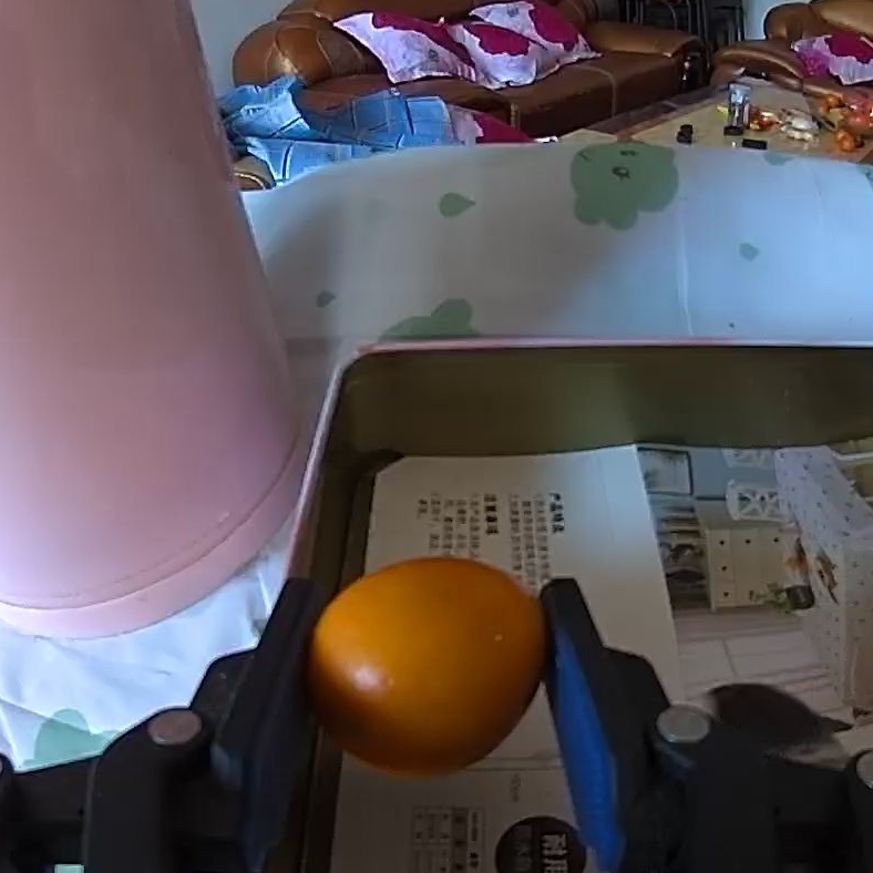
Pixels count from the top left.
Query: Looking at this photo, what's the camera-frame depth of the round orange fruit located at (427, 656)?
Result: Its depth is about 0.09 meters.
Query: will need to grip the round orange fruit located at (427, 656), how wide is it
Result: About 0.04 meters, judging by the image.
